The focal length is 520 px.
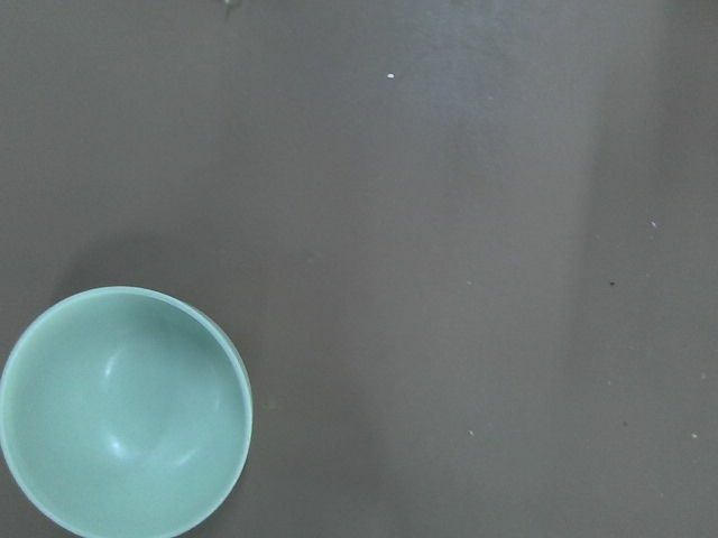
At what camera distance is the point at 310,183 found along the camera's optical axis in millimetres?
319

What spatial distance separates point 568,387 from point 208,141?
0.27 metres

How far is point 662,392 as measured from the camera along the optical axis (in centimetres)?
31.5

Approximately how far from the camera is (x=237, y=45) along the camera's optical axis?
319 millimetres

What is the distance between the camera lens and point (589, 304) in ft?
1.03

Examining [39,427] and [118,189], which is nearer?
[39,427]

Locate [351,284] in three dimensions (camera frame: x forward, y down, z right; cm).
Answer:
(32.0, 1.0, -0.5)

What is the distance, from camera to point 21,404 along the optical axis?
28.0cm

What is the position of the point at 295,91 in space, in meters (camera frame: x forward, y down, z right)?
(0.318, -0.108, -0.040)

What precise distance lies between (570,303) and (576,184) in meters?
0.07

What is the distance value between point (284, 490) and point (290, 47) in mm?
275

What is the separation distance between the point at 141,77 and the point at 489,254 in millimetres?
241

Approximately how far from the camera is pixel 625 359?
31.5 centimetres

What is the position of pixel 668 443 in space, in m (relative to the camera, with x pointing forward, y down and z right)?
(0.316, 0.108, 0.188)

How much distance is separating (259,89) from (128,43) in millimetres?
87

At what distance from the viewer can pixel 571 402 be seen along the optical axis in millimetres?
317

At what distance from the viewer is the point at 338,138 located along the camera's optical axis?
0.32 metres

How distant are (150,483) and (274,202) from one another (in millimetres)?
185

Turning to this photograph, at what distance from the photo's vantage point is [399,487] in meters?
0.32

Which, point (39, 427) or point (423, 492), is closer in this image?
point (39, 427)
